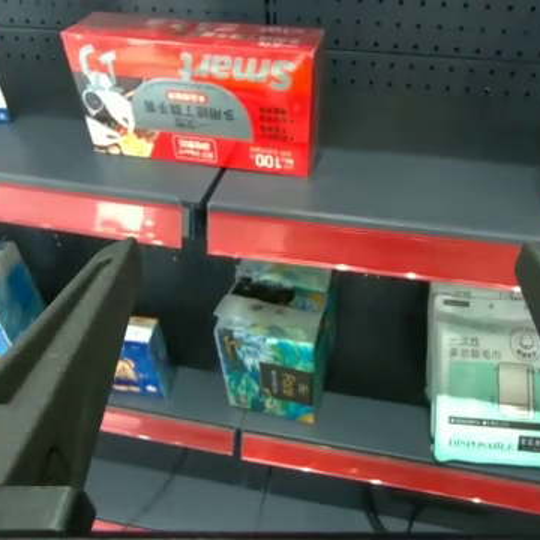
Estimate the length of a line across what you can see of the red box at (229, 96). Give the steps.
Real span: about 22.9 cm
Endpoints: (77, 84), (317, 103)
Apparent span = sqrt((317 - 77)^2 + (103 - 84)^2) = 241 px
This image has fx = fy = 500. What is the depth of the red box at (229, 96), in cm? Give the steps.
Depth = focal length * real span / apparent span = 500 * 22.9 / 241 = 47.5 cm
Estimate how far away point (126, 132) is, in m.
0.492
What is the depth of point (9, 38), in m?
0.669
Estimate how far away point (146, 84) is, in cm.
45.5
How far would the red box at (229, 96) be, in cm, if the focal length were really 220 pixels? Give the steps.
Depth = focal length * real span / apparent span = 220 * 22.9 / 241 = 20.9 cm
